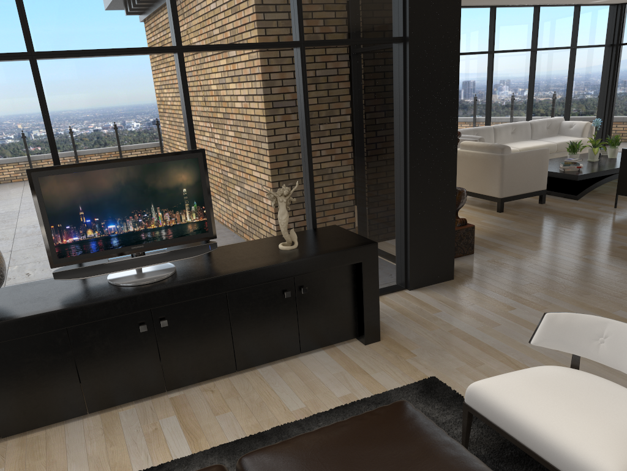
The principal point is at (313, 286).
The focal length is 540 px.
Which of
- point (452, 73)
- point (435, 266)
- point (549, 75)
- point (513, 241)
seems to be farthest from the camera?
point (549, 75)

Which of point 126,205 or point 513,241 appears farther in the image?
point 513,241

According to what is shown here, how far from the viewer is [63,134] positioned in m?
3.34

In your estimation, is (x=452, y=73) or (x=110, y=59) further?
(x=452, y=73)

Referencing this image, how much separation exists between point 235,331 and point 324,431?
1.43m

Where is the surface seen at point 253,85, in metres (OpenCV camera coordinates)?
(-0.42, -1.40, 3.76)

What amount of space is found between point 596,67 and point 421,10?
8184 mm

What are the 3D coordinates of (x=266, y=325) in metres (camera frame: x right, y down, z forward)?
(-0.31, 0.25, 3.56)

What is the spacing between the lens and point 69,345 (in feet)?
10.00

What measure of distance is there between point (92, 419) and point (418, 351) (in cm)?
212

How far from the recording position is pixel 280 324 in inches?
142

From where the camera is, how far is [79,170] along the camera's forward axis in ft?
9.84

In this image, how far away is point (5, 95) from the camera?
10.4 ft

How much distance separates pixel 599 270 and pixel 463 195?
141 cm

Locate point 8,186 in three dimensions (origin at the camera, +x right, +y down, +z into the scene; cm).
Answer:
(-186, -62, 330)

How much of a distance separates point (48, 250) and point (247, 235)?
1438 mm

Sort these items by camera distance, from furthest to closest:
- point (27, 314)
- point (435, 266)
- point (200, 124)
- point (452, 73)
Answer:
point (435, 266) → point (452, 73) → point (200, 124) → point (27, 314)

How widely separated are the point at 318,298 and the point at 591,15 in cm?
956

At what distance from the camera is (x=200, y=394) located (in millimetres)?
3389

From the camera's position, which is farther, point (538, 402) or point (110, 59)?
point (110, 59)

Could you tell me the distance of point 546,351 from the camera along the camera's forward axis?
3.60 m

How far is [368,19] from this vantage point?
157 inches

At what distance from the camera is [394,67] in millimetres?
4176
